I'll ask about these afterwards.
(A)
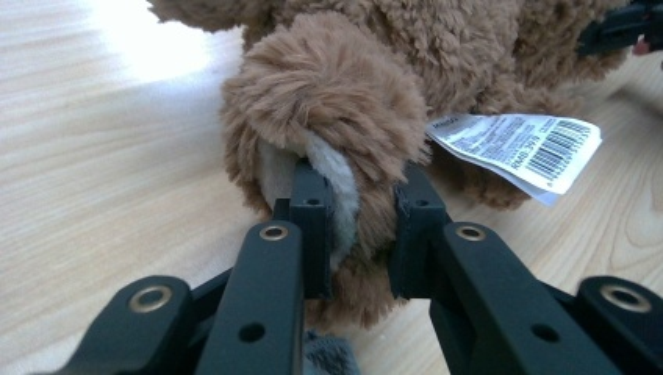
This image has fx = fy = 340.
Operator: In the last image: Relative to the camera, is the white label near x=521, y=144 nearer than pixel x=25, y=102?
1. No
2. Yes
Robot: 2.
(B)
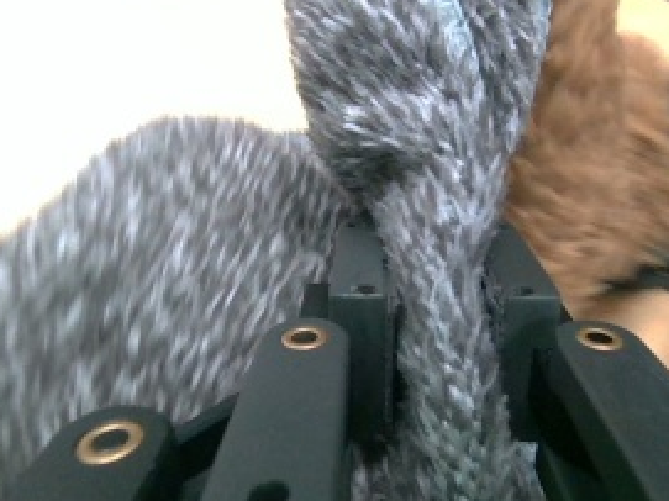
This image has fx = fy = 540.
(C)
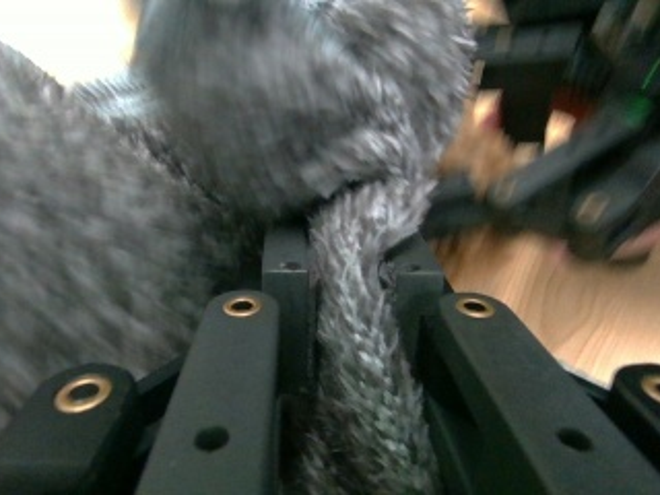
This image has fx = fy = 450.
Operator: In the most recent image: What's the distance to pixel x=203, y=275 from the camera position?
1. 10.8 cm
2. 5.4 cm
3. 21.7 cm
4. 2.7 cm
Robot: 1.
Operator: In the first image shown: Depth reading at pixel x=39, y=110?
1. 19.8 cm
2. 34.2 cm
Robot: 1.
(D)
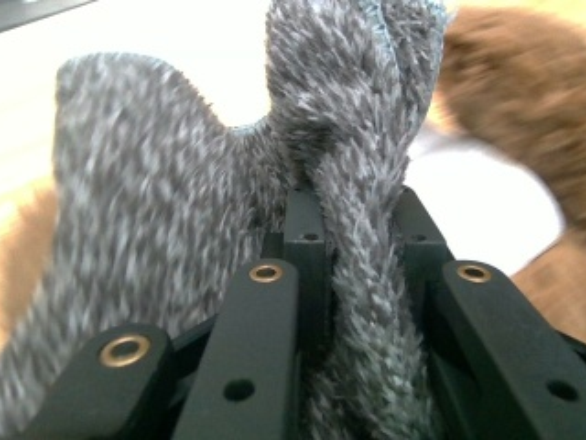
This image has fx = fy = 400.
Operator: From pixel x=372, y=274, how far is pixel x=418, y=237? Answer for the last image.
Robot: 1.3 cm
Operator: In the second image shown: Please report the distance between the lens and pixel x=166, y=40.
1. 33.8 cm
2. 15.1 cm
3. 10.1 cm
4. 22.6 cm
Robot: 1.
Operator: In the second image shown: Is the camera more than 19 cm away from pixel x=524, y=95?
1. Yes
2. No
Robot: 2.
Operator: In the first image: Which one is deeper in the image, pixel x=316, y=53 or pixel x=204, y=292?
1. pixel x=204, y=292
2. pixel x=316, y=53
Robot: 2.
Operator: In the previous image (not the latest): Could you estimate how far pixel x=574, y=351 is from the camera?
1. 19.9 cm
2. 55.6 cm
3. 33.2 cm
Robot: 1.
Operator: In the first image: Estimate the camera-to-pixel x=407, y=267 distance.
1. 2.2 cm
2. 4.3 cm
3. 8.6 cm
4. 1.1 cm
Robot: 3.
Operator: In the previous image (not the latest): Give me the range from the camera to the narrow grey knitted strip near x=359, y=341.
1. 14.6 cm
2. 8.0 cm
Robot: 2.
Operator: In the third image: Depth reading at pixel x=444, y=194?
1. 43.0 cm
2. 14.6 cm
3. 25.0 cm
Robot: 2.
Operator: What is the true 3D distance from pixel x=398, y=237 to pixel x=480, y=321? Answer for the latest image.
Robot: 2.9 cm
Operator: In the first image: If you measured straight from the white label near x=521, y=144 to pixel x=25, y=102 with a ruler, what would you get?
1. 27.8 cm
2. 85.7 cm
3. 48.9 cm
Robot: 1.
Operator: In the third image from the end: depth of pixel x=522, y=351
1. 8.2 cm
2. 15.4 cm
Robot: 1.
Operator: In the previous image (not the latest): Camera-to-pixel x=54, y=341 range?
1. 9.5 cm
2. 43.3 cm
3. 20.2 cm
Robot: 1.
